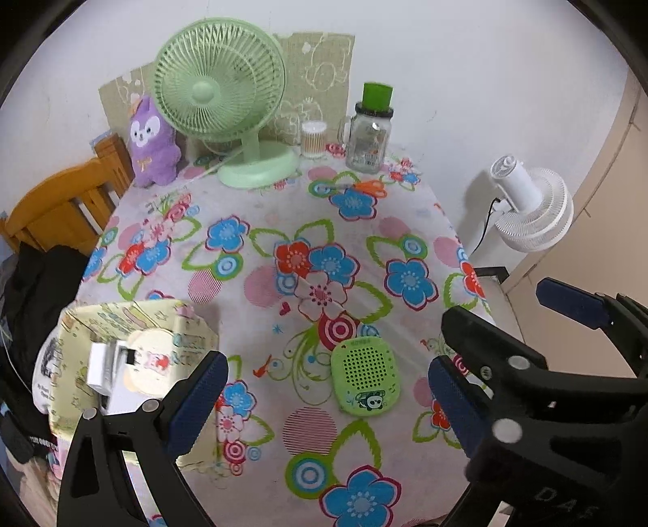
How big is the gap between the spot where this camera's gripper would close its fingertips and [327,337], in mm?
159

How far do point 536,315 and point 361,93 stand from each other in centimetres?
129.7

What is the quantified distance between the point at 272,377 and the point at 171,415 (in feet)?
0.661

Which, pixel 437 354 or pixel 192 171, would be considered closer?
pixel 437 354

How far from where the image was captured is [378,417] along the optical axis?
0.238 m

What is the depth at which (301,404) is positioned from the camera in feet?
0.799

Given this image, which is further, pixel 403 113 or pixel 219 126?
pixel 403 113

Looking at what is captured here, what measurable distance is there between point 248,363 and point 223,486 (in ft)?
0.498

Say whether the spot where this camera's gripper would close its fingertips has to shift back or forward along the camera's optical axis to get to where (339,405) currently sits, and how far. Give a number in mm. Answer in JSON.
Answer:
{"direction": "forward", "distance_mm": 114}

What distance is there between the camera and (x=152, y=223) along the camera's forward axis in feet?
1.236

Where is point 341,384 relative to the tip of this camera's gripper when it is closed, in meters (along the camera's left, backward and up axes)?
(-0.017, -0.121, -0.074)

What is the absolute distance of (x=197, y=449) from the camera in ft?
0.539

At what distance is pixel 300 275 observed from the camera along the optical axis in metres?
0.331

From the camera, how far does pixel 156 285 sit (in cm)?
30.9

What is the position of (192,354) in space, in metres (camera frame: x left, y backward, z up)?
(0.121, -0.197, -0.065)

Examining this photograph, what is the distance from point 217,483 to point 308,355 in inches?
7.38

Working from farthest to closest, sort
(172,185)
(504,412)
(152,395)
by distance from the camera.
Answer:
1. (172,185)
2. (152,395)
3. (504,412)

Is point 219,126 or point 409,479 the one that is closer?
point 409,479

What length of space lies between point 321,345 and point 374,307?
0.275 ft

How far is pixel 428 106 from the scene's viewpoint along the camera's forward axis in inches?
18.06

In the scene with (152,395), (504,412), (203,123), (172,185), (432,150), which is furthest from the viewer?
(432,150)

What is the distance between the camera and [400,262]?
351 millimetres

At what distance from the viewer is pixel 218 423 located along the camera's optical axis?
0.733 ft

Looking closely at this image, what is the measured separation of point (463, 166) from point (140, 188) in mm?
888

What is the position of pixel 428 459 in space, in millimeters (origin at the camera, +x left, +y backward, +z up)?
(-114, -210, -197)

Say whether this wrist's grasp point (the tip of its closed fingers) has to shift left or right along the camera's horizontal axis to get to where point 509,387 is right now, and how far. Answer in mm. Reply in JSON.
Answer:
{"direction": "right", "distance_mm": 51}

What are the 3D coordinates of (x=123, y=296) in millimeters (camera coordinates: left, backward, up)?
(315, -293, -20)
